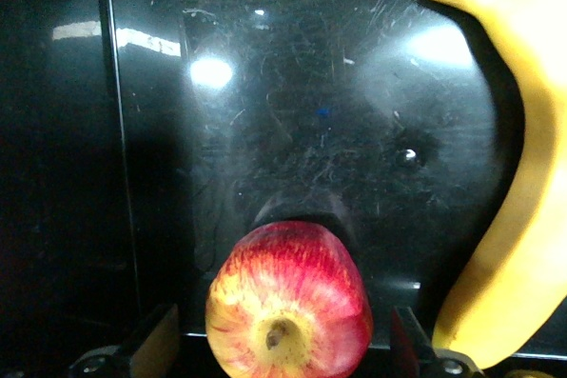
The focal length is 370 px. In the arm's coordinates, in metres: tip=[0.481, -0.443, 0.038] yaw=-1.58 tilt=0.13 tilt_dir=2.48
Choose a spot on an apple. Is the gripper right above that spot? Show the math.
Apple: at (288, 315)
Where the gripper would land: (284, 326)
Offset right in the picture ≈ 0.006 m
Offset up in the picture ≈ 0.020 m
Picture right, in the arm's axes = (cos(yaw), sin(yaw)) = (cos(-1.58), sin(-1.58)) = (-0.009, -1.000)
Picture up, in the arm's axes = (-sin(yaw), cos(yaw)) = (1.000, -0.009)
Move = offset right * picture right + offset up * picture up = 0.006 * (-0.009, -1.000) + 0.020 * (1.000, -0.009) = (0.020, -0.006) m
Goal = tip + move = (0.481, -0.443) + (0.020, -0.006) = (0.501, -0.449) m
Length of the move = sqrt(0.020^2 + (-0.006)^2) = 0.021 m
Lined up (within 0.02 m)? 0.021 >= 0.02, so no
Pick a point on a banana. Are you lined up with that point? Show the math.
Banana: at (542, 15)
Where the gripper would land: (284, 326)
Offset right in the picture ≈ 0.103 m
Offset up in the picture ≈ 0.127 m
Picture right, in the arm's axes = (cos(yaw), sin(yaw)) = (cos(-1.58), sin(-1.58)) = (-0.009, -1.000)
Picture up, in the arm's axes = (-sin(yaw), cos(yaw)) = (1.000, -0.009)
Move = offset right * picture right + offset up * picture up = 0.103 * (-0.009, -1.000) + 0.127 * (1.000, -0.009) = (0.126, -0.104) m
Goal = tip + move = (0.481, -0.443) + (0.126, -0.104) = (0.607, -0.547) m
Length of the move = sqrt(0.126^2 + (-0.104)^2) = 0.163 m
Lined up (within 0.02 m)? 0.163 >= 0.02, so no
